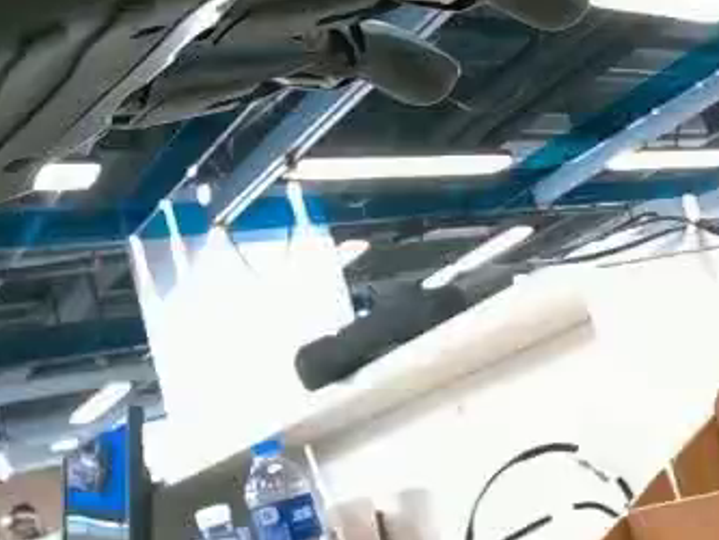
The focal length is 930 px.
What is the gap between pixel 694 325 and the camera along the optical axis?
1.931 feet

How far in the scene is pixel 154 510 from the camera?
4.369 feet

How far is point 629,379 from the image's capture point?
1.837ft

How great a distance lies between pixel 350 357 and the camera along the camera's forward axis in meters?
0.849
